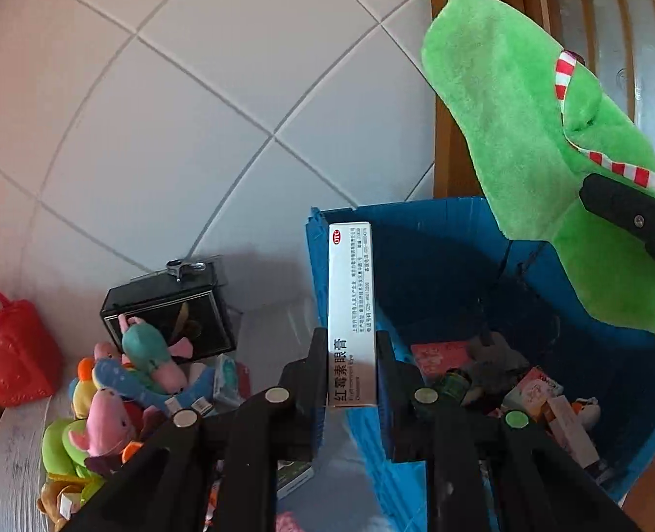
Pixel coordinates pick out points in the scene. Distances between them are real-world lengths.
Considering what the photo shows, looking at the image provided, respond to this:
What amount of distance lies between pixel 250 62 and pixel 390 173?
0.47 m

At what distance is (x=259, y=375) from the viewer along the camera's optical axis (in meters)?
0.58

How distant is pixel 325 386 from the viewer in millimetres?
89

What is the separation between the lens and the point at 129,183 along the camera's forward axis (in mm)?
529

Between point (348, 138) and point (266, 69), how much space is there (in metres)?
0.26

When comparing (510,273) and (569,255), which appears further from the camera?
(510,273)

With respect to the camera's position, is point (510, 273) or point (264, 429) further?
point (510, 273)

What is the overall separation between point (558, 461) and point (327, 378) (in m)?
0.07

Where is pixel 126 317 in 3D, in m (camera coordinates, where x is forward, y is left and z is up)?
(0.489, 0.397, -0.102)

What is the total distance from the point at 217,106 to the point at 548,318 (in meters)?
0.78

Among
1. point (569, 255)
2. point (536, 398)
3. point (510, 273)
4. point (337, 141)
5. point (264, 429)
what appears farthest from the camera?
point (337, 141)

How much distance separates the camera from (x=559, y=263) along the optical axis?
15.78 inches

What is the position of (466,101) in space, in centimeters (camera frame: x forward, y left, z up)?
(9.4, -5.2, 6.3)

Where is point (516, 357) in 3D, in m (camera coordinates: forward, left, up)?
(0.451, -0.341, -0.170)

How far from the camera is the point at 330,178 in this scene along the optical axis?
723 mm

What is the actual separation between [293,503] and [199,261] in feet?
1.73

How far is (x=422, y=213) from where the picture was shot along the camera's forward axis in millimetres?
577

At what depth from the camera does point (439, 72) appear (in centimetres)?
9.1

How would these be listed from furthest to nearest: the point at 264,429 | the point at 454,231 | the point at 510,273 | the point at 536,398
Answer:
1. the point at 454,231
2. the point at 510,273
3. the point at 536,398
4. the point at 264,429

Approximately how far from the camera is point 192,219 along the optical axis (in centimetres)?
62.5

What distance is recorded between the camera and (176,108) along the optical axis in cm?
50.8

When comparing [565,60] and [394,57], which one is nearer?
[565,60]

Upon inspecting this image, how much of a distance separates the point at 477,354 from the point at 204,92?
2.428 ft
